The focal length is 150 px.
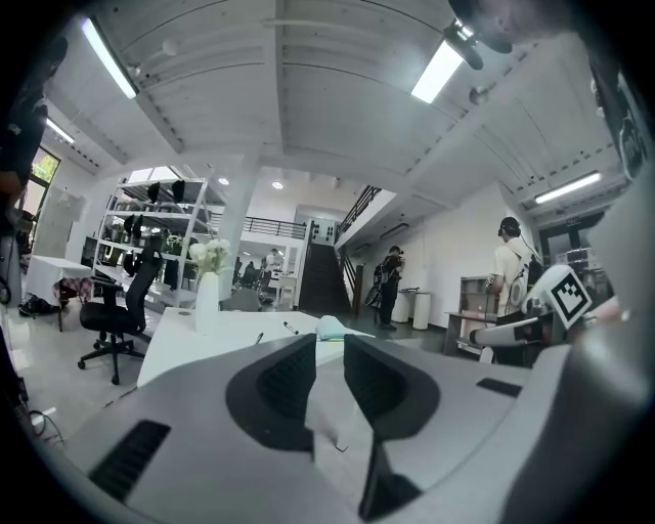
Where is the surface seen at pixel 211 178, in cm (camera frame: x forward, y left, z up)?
(127.4, 126.0, 87.5)

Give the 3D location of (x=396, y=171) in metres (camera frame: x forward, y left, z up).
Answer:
(2.178, -1.058, 1.453)

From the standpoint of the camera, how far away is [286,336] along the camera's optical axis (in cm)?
55.4

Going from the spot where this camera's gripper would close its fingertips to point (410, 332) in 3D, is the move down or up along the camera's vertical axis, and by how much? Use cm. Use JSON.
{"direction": "down", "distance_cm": 119.0}

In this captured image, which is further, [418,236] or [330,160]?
[418,236]

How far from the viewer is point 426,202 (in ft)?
9.184

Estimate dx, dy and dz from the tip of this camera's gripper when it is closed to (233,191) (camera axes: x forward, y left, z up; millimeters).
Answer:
(1565, 1237, 935)

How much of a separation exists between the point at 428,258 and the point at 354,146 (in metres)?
2.768

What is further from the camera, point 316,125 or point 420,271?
point 420,271

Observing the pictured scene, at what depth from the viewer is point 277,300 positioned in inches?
135.88

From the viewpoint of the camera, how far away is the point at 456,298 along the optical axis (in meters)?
2.308

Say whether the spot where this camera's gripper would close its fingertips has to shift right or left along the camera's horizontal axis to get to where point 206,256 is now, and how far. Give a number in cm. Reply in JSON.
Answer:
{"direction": "left", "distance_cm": 39.4}

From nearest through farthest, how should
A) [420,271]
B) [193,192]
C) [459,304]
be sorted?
[193,192], [459,304], [420,271]

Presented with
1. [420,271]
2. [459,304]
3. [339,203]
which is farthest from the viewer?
[339,203]

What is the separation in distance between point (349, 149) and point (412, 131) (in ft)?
2.904

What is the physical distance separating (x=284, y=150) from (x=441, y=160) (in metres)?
2.189

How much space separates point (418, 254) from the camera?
352.7cm

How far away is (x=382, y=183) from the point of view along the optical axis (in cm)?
222.5

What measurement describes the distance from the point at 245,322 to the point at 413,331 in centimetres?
285.1

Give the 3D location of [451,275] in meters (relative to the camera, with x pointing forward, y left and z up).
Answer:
(2.497, -2.300, -0.277)

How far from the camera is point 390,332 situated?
7.758ft

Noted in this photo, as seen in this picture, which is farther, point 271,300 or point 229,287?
point 271,300

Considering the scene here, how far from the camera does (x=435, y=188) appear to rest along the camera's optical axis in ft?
7.690

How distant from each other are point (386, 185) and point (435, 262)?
1968mm

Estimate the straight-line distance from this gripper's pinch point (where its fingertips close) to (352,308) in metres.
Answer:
3.869

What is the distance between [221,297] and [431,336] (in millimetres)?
3086

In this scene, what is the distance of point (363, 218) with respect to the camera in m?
3.942
